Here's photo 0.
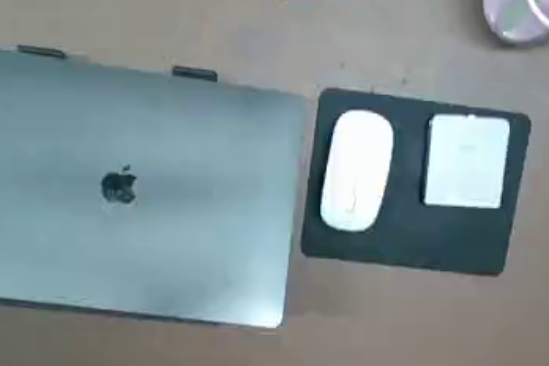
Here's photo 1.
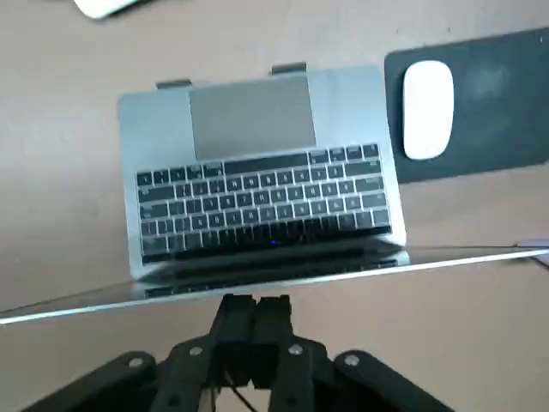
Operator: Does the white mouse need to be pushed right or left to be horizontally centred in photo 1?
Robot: left
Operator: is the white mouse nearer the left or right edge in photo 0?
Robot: right
